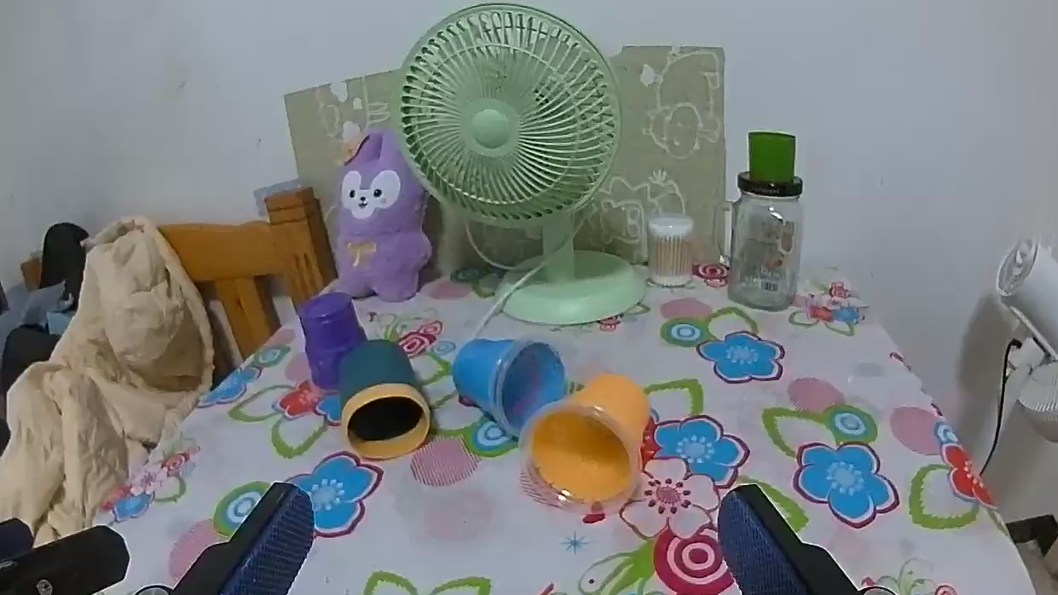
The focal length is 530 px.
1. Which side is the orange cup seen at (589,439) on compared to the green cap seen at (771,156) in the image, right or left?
left
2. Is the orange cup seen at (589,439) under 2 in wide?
No.
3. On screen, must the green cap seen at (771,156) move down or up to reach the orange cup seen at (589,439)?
down
